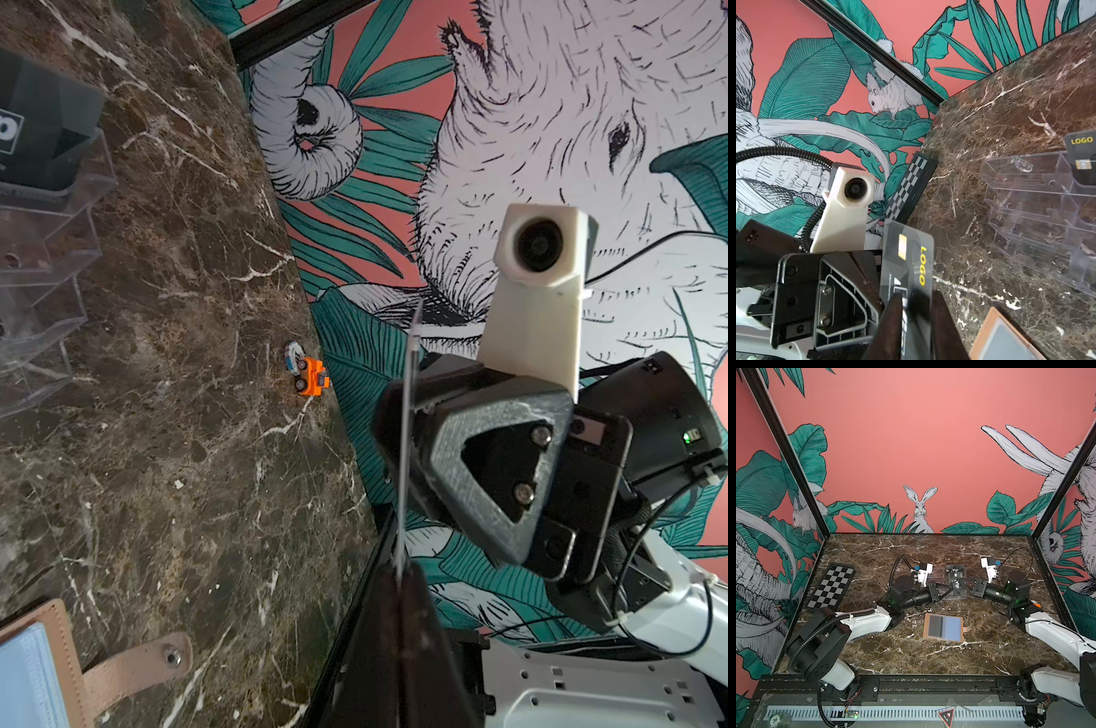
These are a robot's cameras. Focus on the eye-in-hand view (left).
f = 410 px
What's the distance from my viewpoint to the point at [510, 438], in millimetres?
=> 155 millimetres
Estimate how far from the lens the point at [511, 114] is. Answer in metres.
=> 0.562 metres
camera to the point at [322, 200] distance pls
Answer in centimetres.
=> 66.2 centimetres
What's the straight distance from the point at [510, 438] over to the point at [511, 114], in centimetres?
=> 56.7 centimetres
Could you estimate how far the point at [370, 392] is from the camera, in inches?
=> 27.1 inches
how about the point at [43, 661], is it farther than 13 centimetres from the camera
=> Yes
